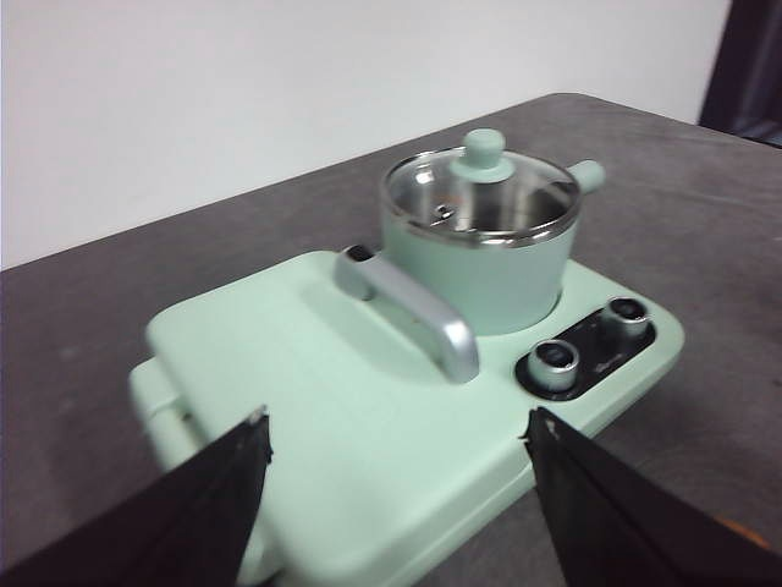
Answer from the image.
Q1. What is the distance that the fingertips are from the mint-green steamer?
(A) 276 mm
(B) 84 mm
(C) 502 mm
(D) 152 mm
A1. (A) 276 mm

